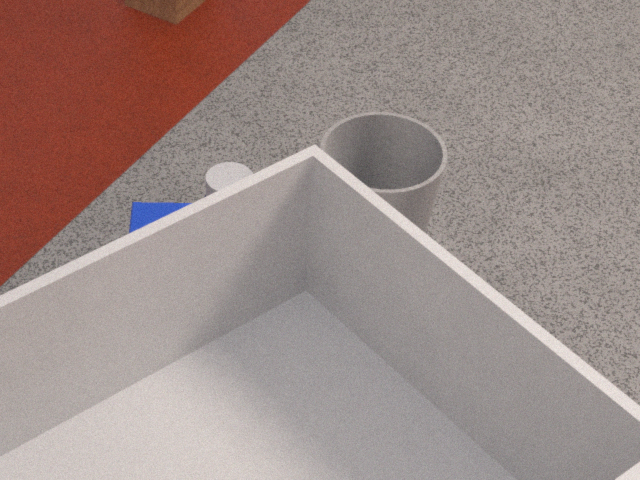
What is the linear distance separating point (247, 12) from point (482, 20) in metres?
1.164

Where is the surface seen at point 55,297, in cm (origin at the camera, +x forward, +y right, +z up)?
(79.4, -14.8, -3.2)

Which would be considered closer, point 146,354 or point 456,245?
point 146,354

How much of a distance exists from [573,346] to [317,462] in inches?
7.78

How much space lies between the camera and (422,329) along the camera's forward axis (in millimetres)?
858

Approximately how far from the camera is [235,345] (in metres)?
0.915

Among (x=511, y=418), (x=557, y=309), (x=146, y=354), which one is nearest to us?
(x=511, y=418)

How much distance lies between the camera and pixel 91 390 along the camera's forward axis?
2.830ft

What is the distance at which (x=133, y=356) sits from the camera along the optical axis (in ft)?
2.857

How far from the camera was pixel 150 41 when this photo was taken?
2.255m

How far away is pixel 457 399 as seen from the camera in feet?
2.821

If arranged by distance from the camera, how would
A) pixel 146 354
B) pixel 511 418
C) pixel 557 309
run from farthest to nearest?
pixel 557 309 → pixel 146 354 → pixel 511 418

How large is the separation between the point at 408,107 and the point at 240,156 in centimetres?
14.5

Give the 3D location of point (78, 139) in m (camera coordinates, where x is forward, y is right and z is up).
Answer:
(2.067, -0.352, 0.146)

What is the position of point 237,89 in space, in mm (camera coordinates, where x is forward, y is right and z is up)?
(1121, -65, 119)

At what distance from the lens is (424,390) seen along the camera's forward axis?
34.90 inches

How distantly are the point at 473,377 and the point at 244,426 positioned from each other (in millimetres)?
144

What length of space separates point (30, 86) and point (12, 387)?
55.31 inches

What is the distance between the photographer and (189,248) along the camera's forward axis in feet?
2.779

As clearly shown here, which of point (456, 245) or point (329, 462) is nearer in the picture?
point (329, 462)

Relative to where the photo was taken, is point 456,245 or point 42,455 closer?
point 42,455

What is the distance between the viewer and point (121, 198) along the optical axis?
3.346 ft

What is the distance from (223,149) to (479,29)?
269 millimetres
